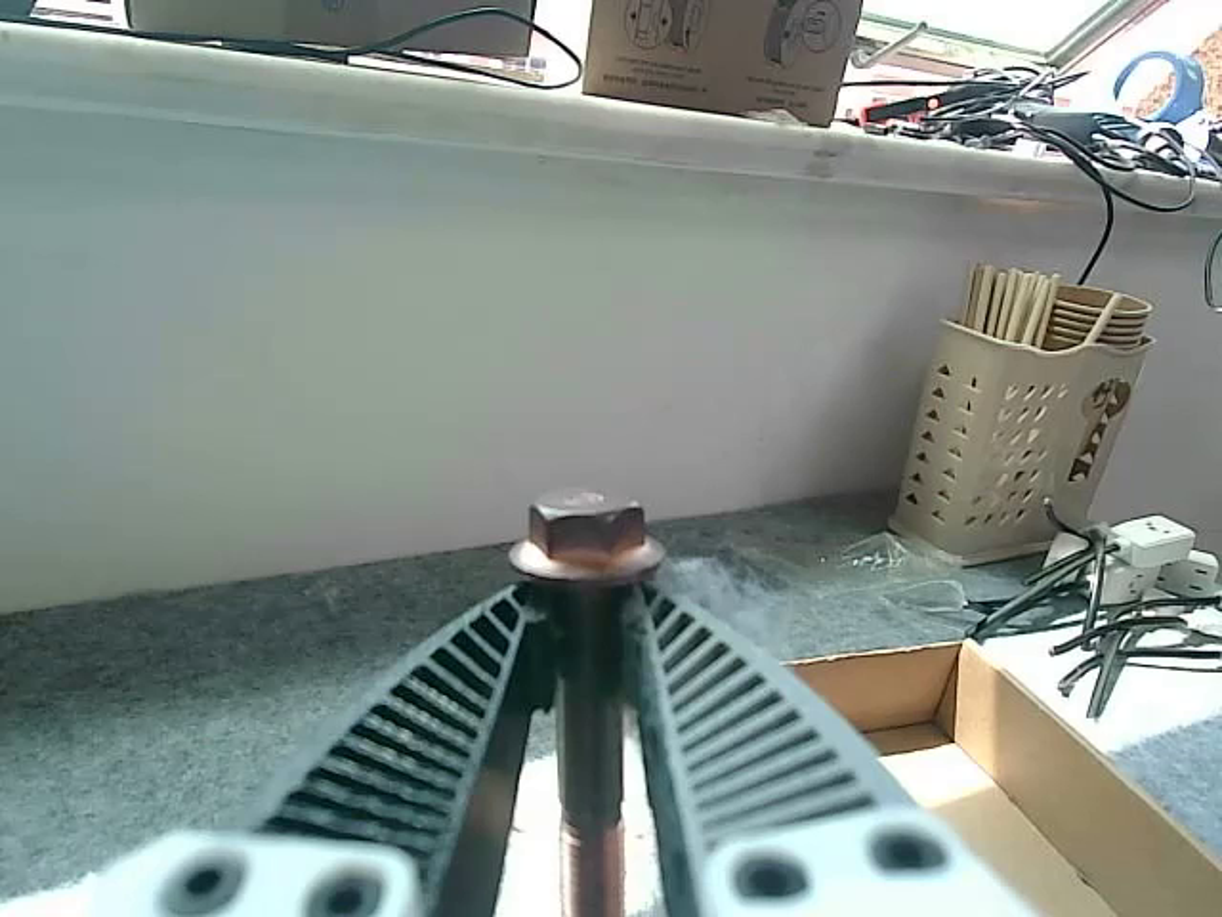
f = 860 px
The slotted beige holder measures 14.1 centimeters across.
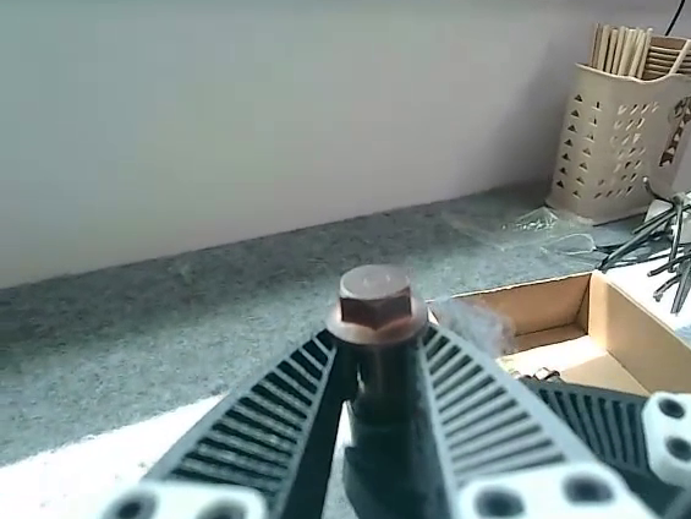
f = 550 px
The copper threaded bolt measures 1.5 centimeters across.
